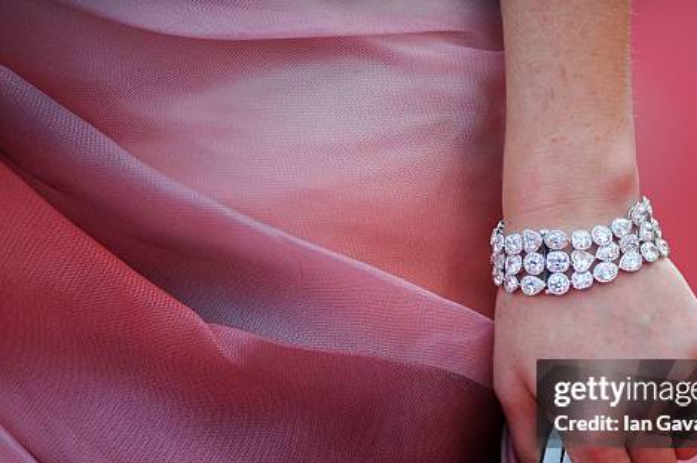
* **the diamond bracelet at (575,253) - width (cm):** 2.2
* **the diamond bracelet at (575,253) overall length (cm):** 6.7
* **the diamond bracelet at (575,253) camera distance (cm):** 64.2
